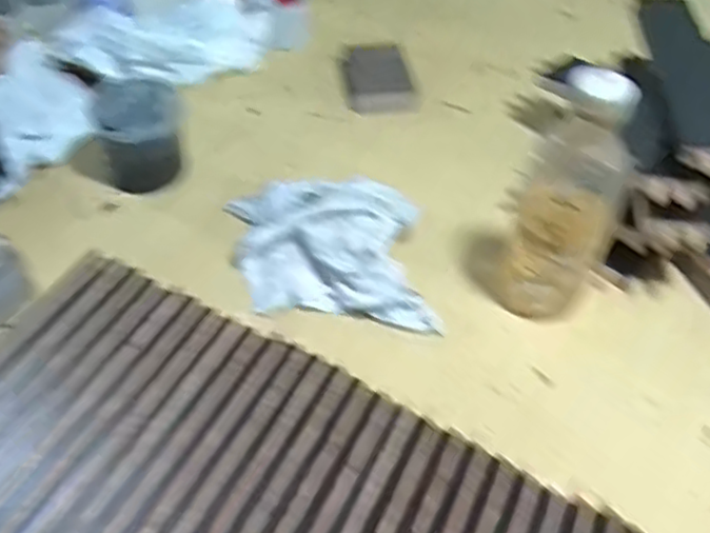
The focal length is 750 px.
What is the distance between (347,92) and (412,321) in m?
0.336

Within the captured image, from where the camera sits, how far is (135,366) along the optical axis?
1.713ft

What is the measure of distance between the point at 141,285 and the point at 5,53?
1.475 feet

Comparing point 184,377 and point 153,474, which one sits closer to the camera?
point 153,474

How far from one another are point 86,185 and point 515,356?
423 millimetres

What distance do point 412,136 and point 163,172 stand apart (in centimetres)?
26.8

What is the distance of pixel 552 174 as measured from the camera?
554 mm

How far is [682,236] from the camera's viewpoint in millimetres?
606

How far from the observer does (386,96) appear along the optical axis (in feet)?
2.755

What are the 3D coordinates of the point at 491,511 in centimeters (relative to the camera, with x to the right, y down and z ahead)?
(8.4, 15.1, 46.2)

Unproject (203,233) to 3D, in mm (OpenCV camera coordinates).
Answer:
(-135, -30, 672)

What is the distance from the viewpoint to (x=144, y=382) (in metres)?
0.513

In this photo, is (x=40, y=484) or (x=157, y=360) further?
(x=157, y=360)

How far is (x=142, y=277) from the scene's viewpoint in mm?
578

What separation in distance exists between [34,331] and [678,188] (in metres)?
0.502

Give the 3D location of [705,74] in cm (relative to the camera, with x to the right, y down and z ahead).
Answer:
(35.1, -19.3, 75.1)

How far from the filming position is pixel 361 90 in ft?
2.764

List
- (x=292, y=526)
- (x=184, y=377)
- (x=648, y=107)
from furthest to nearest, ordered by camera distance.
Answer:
(x=648, y=107) > (x=184, y=377) > (x=292, y=526)

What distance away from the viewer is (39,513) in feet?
1.449

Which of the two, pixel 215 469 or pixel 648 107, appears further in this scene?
pixel 648 107

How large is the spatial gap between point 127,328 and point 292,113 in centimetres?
35.2

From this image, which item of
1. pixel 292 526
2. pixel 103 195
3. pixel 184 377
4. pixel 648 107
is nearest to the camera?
pixel 292 526

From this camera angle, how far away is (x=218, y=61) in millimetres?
826
